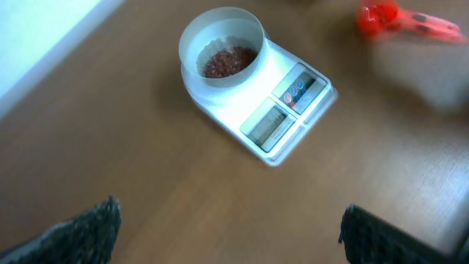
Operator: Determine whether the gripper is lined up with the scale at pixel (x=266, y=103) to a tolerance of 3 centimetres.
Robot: no
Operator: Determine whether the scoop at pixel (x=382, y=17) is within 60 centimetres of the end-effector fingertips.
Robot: yes
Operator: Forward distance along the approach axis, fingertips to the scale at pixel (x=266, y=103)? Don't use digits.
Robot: twenty-seven centimetres
